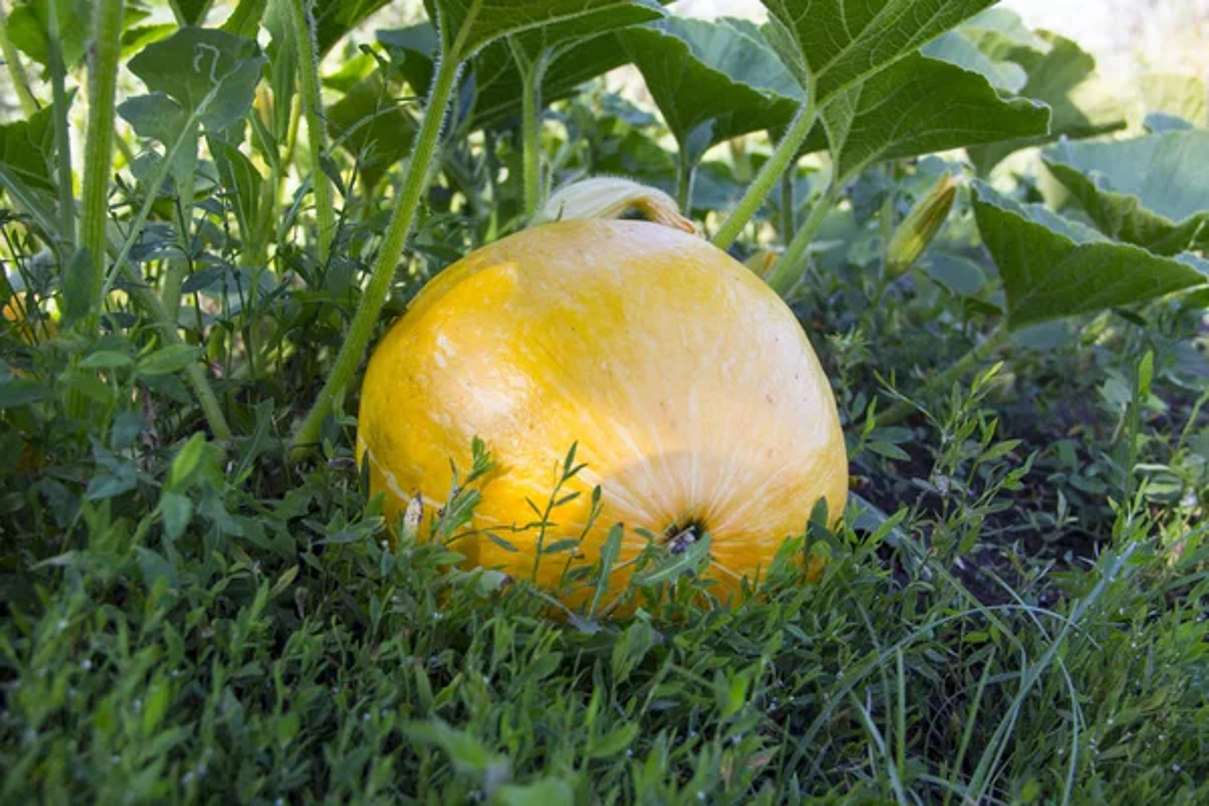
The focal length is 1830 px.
**Of the yellow pumpkin and the pumpkin stem at (613, 204), which is a longer way from the camera?**
the pumpkin stem

**I'm wondering whether the yellow pumpkin is less wide than 0.37 m. Reply YES or NO.**
YES

**Could you check which is nearer to the camera, the sunlit leaf at (923, 115) or the plant stem at (387, 252)?**
the plant stem

**What's the distance from my viewpoint to the small green leaf at (1068, 262)? Roughly is fine.**
1.3 m

